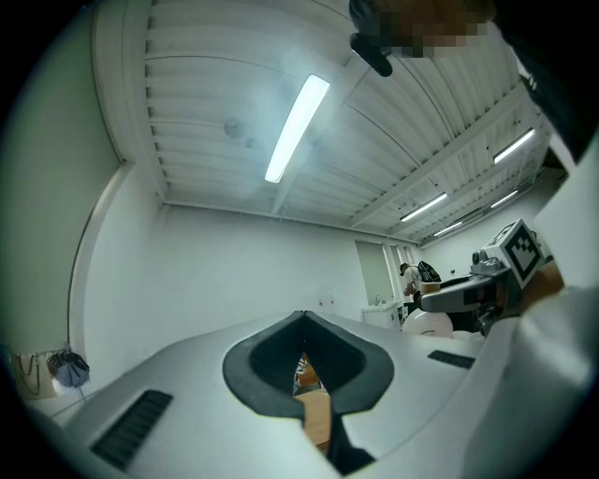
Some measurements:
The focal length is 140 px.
If I'm looking through this camera, how far away is pixel [271, 230]? Reply in plain English.
=> The camera sees pixel [271, 230] at a depth of 2.62 m.
Which one's further back, pixel [248, 123] or pixel [364, 183]? Reply in plain English.
=> Between pixel [248, 123] and pixel [364, 183], the object deeper in the scene is pixel [364, 183].
Quick check: how far is pixel [284, 229] from pixel [248, 123]? Reply in plain English.
=> The straight-line distance between pixel [284, 229] and pixel [248, 123] is 1.87 m.
Which is the more distant of pixel [340, 183] and pixel [284, 229]? Reply in plain English.
=> Depth comparison of pixel [340, 183] and pixel [284, 229]: the farther is pixel [284, 229].
Depth of pixel [242, 211] from the viewer? Reply in plain English.
=> Looking through the camera, pixel [242, 211] is about 2.36 m away.
How far is pixel [377, 204] from me, looking through this camera? Reply in plain English.
=> Pixel [377, 204] sits 2.68 m from the camera.
Judging from the image, how far is pixel [340, 183] from pixel [271, 230]? Reply in plain English.
=> Taking depth into account, pixel [340, 183] and pixel [271, 230] are 1.49 m apart.
